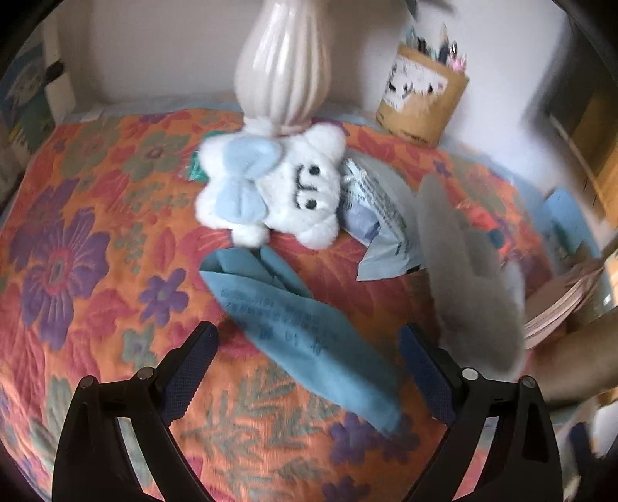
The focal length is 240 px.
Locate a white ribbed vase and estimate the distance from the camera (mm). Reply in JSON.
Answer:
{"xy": [282, 65], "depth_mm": 144}

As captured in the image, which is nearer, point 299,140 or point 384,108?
point 299,140

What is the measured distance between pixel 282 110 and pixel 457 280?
0.188 m

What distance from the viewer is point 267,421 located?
97 mm

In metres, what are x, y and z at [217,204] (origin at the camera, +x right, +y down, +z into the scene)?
(-0.050, -0.030, 0.125)

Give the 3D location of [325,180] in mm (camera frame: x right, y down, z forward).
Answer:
(10, -42, 124)

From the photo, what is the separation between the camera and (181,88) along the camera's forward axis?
0.803 ft

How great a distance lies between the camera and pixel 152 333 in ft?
0.351

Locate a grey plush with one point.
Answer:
(474,278)

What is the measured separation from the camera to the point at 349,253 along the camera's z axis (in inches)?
6.07

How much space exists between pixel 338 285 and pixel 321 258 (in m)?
0.020

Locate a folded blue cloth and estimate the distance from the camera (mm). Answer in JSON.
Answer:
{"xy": [297, 328], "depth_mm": 107}

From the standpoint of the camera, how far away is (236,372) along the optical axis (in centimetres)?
10.7

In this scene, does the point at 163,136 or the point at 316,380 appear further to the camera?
the point at 163,136

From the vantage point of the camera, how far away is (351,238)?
6.32 inches

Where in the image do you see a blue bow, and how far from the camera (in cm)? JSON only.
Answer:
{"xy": [242, 200], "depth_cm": 12.1}

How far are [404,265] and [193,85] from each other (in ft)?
1.154

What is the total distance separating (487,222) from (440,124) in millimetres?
140

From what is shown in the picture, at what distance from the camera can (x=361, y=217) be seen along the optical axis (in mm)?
142

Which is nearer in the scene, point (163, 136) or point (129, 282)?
point (129, 282)

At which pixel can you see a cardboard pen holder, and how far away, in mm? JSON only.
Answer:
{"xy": [421, 96], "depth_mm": 198}

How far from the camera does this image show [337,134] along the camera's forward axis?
4.65 inches
